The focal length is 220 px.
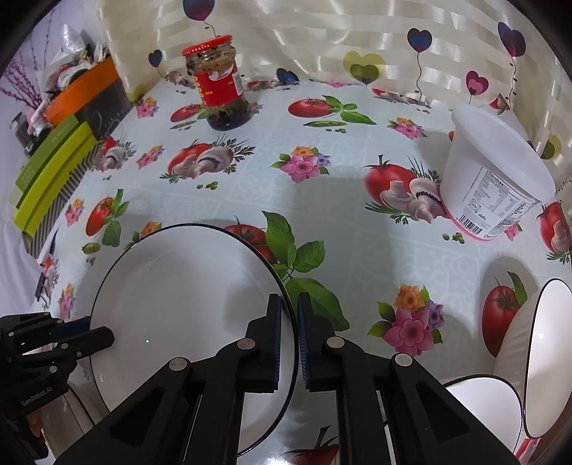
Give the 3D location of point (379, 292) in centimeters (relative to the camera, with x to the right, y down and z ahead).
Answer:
(6.8, 3.5, 14.4)

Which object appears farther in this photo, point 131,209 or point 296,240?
point 131,209

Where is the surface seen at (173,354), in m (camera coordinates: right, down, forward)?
(-0.084, 0.084, 0.135)

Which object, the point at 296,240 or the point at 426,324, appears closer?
the point at 426,324

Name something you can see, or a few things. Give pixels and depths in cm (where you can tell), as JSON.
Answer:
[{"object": "red-labelled sauce jar", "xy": [220, 82], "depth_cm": 21.1}, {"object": "upturned white plastic tub", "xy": [497, 172]}]

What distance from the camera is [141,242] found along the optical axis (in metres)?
0.161

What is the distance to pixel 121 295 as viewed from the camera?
0.153 metres

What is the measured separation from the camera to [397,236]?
0.537 ft

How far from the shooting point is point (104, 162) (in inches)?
11.39

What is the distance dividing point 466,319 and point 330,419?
0.125 m

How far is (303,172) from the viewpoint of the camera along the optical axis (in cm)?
21.0

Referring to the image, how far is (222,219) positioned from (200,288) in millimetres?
68

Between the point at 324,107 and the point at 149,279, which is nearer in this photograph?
the point at 149,279

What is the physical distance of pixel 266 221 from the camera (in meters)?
0.186

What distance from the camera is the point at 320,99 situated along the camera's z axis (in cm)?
29.2

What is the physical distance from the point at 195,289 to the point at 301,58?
39.0 cm

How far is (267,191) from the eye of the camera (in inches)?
8.00

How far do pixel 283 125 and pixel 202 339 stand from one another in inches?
10.29
